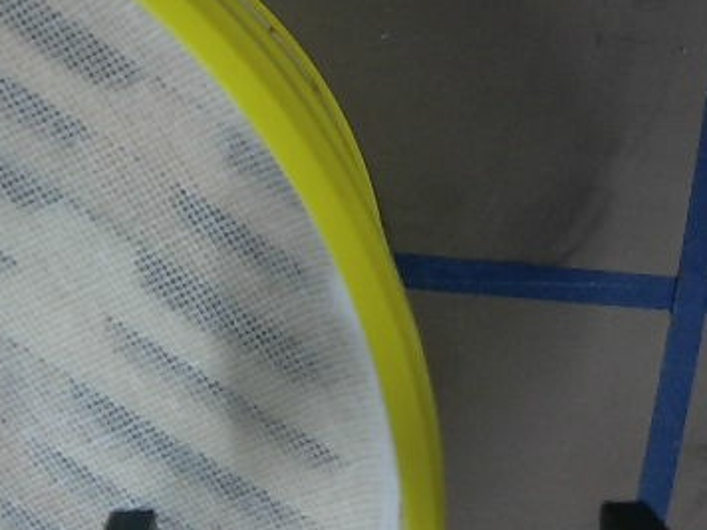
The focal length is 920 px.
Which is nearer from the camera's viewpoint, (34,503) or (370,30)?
(34,503)

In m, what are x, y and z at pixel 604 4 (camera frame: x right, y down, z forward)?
(0.066, -0.069, 0.243)

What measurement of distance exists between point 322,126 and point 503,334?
14.9 centimetres

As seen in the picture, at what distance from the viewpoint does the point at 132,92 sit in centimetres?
15.6

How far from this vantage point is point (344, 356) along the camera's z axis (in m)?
0.169

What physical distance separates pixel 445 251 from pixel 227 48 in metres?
0.147

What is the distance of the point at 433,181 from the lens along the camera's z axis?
25.3cm

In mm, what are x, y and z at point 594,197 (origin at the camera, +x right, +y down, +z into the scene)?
(66, -19, 257)

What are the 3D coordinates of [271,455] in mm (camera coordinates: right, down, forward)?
(-16, 36, 175)

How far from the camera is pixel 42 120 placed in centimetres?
15.7

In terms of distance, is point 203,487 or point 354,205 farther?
point 203,487

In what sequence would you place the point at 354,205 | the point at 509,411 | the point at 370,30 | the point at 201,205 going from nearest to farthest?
1. the point at 354,205
2. the point at 201,205
3. the point at 370,30
4. the point at 509,411

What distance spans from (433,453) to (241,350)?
4.6 cm

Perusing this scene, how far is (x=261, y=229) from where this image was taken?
16.3cm

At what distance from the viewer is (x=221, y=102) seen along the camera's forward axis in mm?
156

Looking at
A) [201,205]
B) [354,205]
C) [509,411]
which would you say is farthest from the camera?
[509,411]

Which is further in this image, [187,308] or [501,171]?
[501,171]

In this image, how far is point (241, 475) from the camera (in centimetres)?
17.6

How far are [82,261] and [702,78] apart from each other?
17.3 centimetres

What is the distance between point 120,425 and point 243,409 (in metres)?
0.023

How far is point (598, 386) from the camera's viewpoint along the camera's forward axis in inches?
10.70

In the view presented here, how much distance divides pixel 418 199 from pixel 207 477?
107mm

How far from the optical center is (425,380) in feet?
0.454
